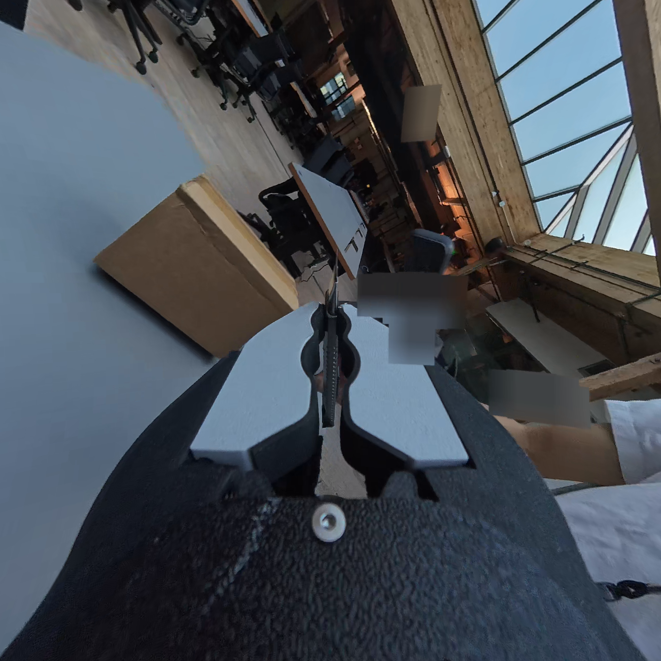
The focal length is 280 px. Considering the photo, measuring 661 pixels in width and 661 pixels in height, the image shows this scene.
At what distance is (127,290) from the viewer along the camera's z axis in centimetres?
34.5

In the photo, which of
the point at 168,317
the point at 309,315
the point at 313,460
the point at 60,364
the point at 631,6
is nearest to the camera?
the point at 309,315

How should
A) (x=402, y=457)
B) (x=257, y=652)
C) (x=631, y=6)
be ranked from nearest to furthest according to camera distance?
(x=257, y=652) → (x=402, y=457) → (x=631, y=6)

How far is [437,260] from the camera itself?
258 millimetres

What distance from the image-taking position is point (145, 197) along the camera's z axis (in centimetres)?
43.9

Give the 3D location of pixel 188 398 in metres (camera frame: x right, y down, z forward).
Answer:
(-0.038, 0.018, 0.076)

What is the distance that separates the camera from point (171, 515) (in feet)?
0.171

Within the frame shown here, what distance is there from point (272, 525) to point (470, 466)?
43 millimetres

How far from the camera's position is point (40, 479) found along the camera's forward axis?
214mm

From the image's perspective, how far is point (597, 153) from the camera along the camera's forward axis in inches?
193.31

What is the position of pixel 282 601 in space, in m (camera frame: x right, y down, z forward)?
(-0.007, 0.039, 0.040)

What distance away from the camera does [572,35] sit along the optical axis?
4379mm

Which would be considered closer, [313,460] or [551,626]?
[551,626]

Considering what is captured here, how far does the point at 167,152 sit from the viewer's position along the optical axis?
1.797 feet

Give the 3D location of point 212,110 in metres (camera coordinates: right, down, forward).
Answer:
(-1.243, -2.326, 2.955)

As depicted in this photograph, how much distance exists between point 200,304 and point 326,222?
1533 mm

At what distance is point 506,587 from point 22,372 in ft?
1.106

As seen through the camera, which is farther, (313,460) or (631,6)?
(631,6)

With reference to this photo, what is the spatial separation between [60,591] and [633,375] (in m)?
3.917

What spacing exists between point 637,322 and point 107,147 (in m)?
5.043

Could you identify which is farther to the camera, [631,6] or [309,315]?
[631,6]

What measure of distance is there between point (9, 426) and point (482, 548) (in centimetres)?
31.5

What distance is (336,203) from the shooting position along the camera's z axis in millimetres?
2562
